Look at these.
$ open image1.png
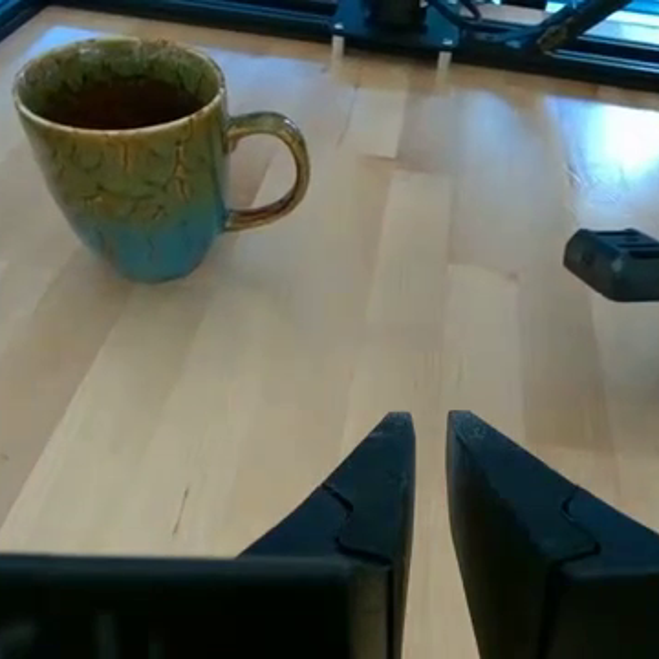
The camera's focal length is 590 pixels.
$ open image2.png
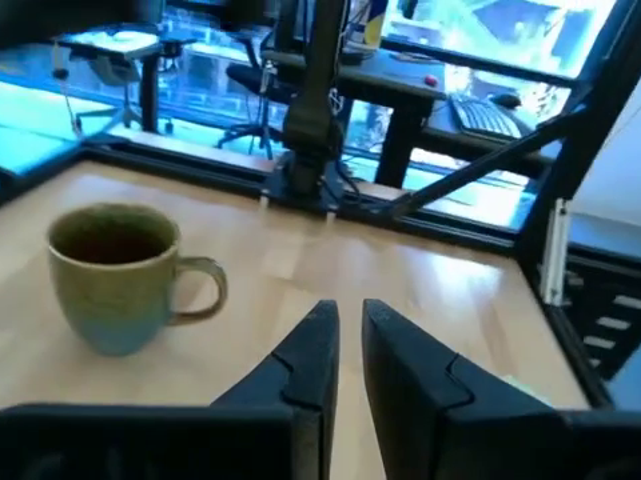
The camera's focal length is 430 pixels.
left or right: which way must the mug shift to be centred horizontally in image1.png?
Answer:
right
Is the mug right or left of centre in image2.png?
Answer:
left
